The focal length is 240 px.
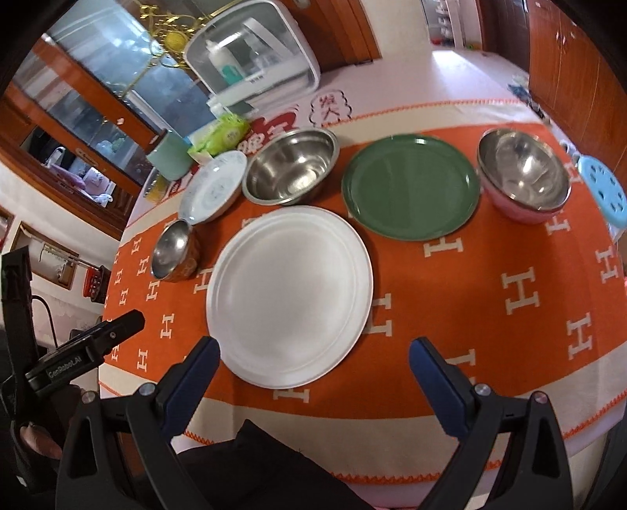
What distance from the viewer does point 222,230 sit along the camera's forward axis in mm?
397

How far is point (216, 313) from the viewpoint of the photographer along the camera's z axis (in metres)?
0.316

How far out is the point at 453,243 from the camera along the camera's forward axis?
0.782 feet

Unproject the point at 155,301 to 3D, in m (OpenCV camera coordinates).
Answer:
(-0.330, 0.064, 0.416)

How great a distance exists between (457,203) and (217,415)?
16.61 inches

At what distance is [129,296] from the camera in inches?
18.72

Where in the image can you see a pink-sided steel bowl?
[523, 174]

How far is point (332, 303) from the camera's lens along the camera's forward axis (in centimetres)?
26.8

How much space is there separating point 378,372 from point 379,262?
0.122m

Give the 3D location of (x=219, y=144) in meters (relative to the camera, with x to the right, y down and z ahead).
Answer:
(-0.216, -0.290, 0.463)

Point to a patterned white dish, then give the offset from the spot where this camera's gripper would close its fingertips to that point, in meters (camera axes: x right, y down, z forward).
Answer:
[213,186], offset (-0.214, -0.215, 0.326)

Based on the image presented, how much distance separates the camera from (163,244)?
383mm

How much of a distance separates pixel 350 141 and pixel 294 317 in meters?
0.297

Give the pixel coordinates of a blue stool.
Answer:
(602, 193)

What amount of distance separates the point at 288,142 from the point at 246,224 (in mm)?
153

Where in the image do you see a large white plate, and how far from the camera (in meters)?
[290,290], 0.296 meters

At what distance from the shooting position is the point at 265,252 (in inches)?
13.04

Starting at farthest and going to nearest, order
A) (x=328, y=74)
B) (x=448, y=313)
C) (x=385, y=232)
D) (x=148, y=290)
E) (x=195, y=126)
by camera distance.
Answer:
(x=195, y=126), (x=328, y=74), (x=148, y=290), (x=385, y=232), (x=448, y=313)

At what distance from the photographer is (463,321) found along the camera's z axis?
207 mm

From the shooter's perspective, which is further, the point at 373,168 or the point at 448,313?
the point at 373,168

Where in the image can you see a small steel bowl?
(170, 251)

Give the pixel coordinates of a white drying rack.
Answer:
(255, 63)

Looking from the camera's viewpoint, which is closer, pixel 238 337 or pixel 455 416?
pixel 455 416
